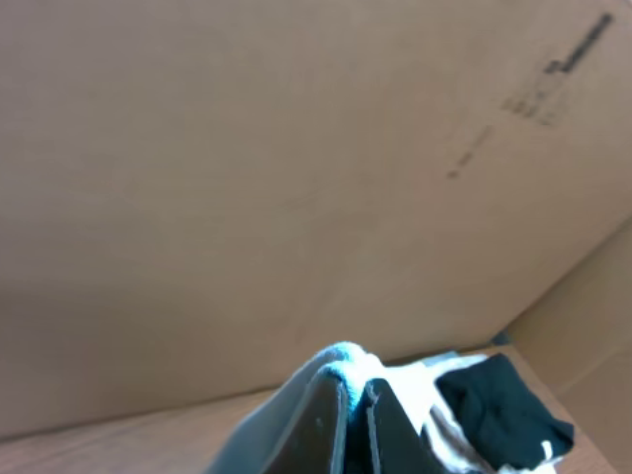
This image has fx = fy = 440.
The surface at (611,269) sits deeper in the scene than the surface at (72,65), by sixty-two centimetres.
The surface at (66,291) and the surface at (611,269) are one hundred centimetres apart.
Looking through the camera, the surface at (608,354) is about ninety centimetres away.
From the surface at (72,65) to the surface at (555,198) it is sixty-five centimetres.
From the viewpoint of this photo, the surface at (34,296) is forty-two centimetres away.
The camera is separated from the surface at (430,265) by sixty-six centimetres.
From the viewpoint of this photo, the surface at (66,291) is forty-three centimetres away.
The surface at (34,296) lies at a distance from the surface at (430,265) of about forty-nine centimetres.
